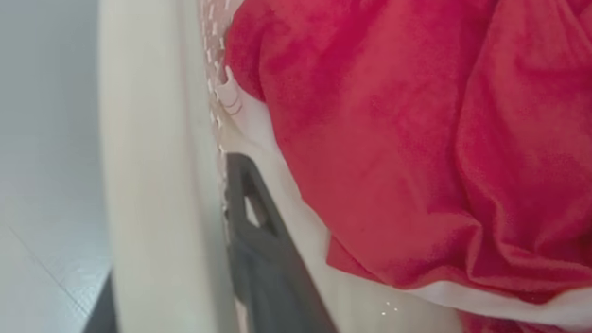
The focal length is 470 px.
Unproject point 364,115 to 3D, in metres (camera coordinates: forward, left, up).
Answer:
(0.195, -0.028, 0.021)

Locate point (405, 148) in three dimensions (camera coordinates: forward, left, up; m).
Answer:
(0.196, -0.043, 0.008)

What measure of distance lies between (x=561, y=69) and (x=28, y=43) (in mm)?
218

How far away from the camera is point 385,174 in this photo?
195mm

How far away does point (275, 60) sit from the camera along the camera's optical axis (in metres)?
0.197

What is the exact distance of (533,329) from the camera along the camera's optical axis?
0.177 metres

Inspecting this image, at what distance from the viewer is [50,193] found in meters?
0.193

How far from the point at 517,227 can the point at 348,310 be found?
77 millimetres

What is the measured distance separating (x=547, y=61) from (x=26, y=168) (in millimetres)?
216

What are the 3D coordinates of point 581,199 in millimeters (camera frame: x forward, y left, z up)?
(184, -100, -11)

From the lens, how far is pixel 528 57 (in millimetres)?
185

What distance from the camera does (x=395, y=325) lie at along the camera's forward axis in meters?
0.219

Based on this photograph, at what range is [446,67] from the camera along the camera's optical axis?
200mm

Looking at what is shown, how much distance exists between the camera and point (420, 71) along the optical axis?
199mm

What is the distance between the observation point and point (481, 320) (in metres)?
0.199

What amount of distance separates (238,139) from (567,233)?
12.7 cm

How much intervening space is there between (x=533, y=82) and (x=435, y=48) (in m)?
0.038

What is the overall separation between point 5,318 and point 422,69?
20.9 centimetres
